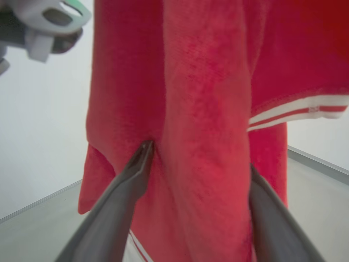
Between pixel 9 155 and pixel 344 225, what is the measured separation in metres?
1.08

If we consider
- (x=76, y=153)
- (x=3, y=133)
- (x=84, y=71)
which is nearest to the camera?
(x=3, y=133)

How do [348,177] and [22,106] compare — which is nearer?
[22,106]

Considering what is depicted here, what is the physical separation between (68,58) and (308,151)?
95.8cm

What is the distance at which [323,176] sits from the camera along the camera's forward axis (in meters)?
0.73

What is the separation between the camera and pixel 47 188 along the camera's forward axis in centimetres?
68.4

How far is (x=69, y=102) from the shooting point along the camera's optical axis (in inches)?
24.27

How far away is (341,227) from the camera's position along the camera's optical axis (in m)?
0.55

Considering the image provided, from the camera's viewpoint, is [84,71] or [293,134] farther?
[293,134]

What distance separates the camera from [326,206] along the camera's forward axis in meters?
0.61

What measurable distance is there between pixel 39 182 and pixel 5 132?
0.796ft

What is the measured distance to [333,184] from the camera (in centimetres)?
69.1

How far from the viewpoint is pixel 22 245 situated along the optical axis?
48.9 centimetres

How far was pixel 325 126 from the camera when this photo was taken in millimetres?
640

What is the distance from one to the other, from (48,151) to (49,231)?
266 mm

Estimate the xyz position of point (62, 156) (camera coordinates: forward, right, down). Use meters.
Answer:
(0.681, -0.419, 0.095)

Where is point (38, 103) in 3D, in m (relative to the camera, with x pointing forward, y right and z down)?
(0.559, -0.420, -0.084)

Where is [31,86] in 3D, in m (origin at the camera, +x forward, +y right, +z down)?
(0.499, -0.399, -0.124)

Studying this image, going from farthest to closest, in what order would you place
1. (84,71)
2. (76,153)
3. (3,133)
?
(76,153), (84,71), (3,133)

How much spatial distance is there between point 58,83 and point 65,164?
313 millimetres

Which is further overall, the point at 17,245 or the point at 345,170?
the point at 345,170

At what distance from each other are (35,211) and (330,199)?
1.07 metres

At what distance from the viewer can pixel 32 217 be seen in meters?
0.59
